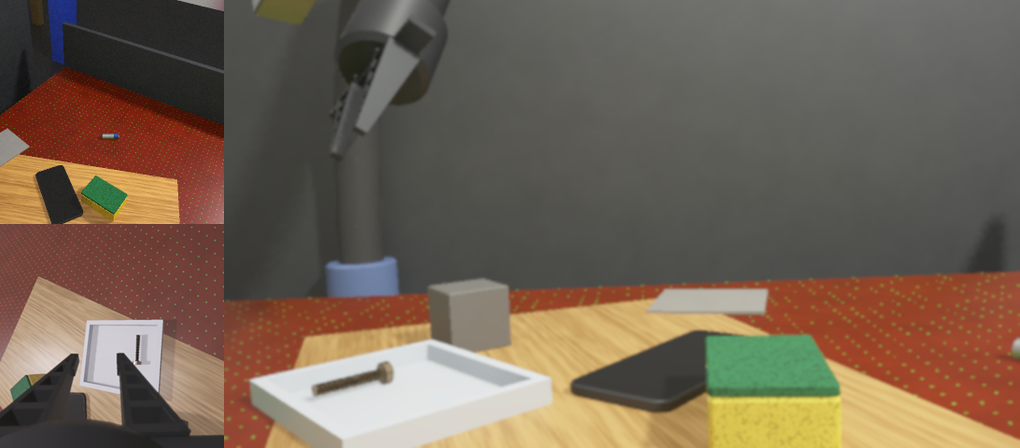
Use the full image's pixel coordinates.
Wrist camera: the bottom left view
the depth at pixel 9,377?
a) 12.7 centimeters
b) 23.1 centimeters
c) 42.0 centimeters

c) 42.0 centimeters

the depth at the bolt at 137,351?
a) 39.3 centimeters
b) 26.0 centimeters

b) 26.0 centimeters

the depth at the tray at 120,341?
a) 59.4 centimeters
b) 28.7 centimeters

b) 28.7 centimeters

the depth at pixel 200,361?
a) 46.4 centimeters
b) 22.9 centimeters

b) 22.9 centimeters

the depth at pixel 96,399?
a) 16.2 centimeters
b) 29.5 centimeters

b) 29.5 centimeters

